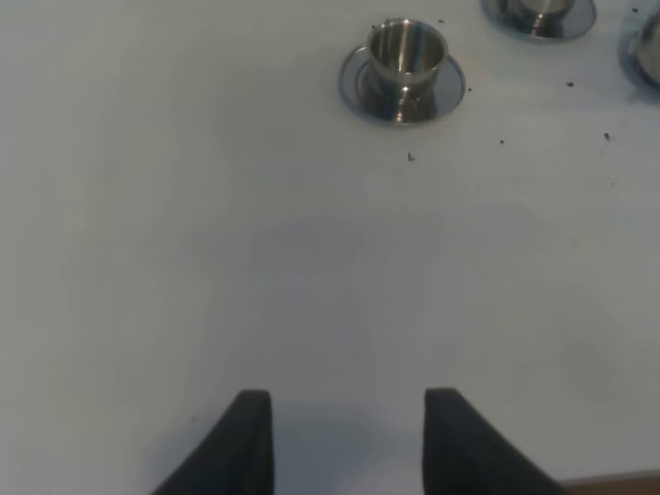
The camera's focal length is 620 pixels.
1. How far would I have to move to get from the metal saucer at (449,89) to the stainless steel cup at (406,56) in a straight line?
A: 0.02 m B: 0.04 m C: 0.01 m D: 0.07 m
B: 0.04 m
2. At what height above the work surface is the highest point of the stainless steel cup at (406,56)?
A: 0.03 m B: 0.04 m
B: 0.04 m
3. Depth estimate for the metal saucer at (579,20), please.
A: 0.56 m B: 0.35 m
A: 0.56 m
